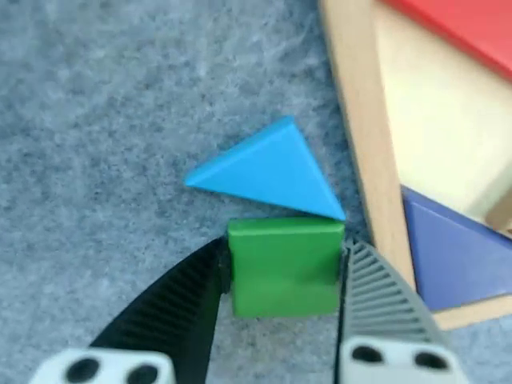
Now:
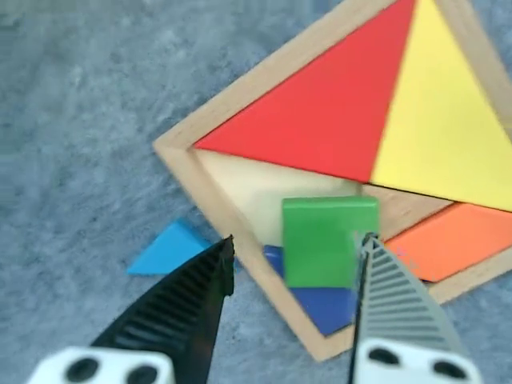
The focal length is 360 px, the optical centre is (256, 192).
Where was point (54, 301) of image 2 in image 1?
[44, 202]
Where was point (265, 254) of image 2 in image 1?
[406, 200]
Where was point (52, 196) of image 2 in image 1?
[78, 24]
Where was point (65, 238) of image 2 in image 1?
[84, 106]
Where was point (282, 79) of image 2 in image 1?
out of view
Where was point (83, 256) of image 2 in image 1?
[110, 143]
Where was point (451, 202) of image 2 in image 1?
out of view
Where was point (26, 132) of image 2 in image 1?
out of view
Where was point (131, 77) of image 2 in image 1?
out of view
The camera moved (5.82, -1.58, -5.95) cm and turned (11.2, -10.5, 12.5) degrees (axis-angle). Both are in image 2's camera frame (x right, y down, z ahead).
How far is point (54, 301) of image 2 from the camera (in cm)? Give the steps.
Same point in image 1: (44, 202)
Lens distortion: small
Without the rotation = (44, 202) rotated by (-11.2, 10.5, -12.5) degrees = (133, 307)
Shift in x = 133 - 54 = 79 px
Pixels from centre = 133 - 256 = -123 px
Depth = (focal length * move right - pixels from centre * move ahead) / shift = (360 * 5.82 - (-123) * (-5.95)) / 79 = (2095.2 - 731.85) / 79 = 1363.35 / 79 = 17.3 cm
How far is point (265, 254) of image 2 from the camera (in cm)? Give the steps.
Same point in image 1: (406, 200)
Lens distortion: small
Without the rotation = (406, 200) rotated by (-11.2, 10.5, -12.5) degrees = (500, 231)
Shift in x = 500 - 265 = 235 px
Pixels from centre = 500 - 256 = 244 px
Depth = (focal length * move right - pixels from centre * move ahead) / shift = (360 * 5.82 - 244 * (-5.95)) / 235 = (2095.2 - (-1451.8)) / 235 = 3547 / 235 = 15.1 cm
